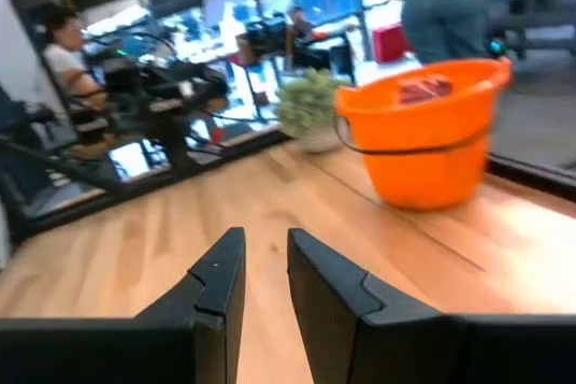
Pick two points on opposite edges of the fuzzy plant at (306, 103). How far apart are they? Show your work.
Actual span ~ 12.2 cm
Edges: (293, 137), (319, 71)
Apparent span = sqrt((319 - 293)**2 + (137 - 71)**2) = 71 px
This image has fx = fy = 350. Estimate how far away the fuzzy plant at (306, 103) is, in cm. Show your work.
Distance = focal length * actual span / apparent span = 350 * 12.2 / 71 = 60.1 cm
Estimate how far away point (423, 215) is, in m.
0.387
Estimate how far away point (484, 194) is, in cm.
38.8
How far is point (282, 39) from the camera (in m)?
4.384
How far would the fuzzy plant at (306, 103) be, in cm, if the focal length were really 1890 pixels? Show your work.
Distance = focal length * actual span / apparent span = 1890 * 12.2 / 71 = 324.8 cm
